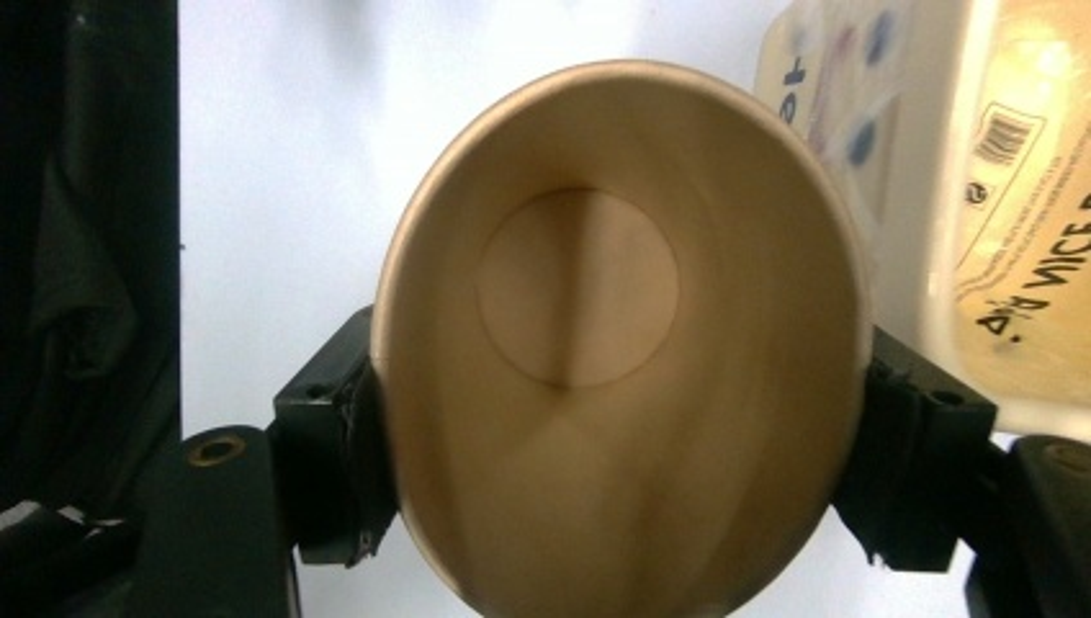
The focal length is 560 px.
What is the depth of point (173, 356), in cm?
27.7
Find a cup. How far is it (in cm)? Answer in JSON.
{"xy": [618, 387], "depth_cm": 13.6}
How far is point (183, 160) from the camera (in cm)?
26.2
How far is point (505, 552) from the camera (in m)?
0.073
